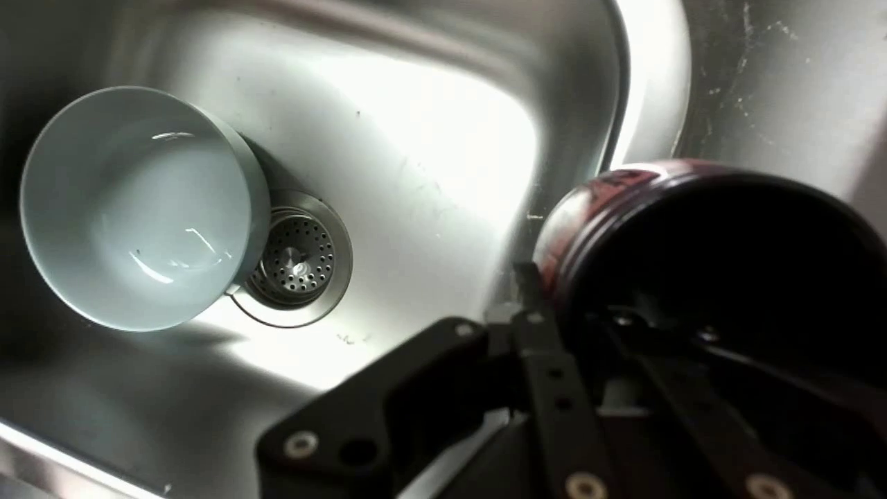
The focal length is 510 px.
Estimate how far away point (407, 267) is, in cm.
41.5
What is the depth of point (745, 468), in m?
0.07
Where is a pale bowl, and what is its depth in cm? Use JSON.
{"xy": [139, 207], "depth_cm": 43.4}
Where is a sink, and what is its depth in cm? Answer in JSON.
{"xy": [409, 229], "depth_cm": 41.3}
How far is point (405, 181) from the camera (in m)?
0.41
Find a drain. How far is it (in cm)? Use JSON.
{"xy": [299, 259], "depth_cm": 43.0}
